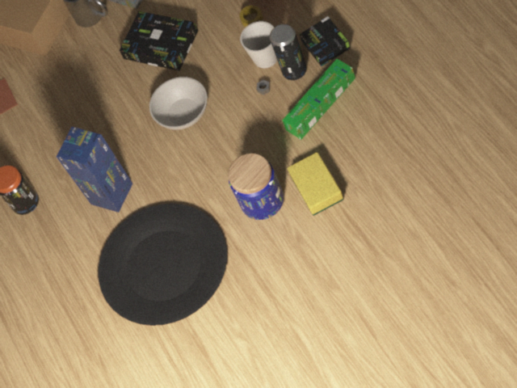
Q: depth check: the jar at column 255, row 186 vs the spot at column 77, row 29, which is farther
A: the spot at column 77, row 29
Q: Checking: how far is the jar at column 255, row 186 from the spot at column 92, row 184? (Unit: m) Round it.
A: 0.3 m
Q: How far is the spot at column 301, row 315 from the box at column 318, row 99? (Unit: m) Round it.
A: 0.5 m
